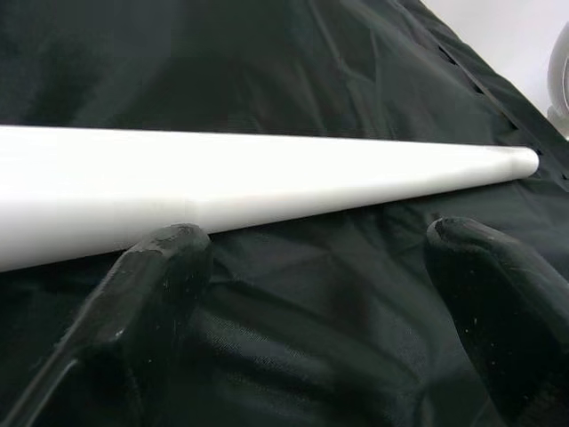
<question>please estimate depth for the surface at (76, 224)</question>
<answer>8.6 cm</answer>
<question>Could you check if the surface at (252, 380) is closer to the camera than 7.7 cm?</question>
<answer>No</answer>
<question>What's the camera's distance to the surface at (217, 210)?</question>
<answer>11.1 cm</answer>
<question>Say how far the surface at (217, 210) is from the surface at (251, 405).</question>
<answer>5.6 cm</answer>
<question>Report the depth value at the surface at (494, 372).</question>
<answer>7.0 cm</answer>
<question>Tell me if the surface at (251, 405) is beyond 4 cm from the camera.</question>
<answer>Yes</answer>
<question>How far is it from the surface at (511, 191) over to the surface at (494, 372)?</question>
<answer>19.0 cm</answer>
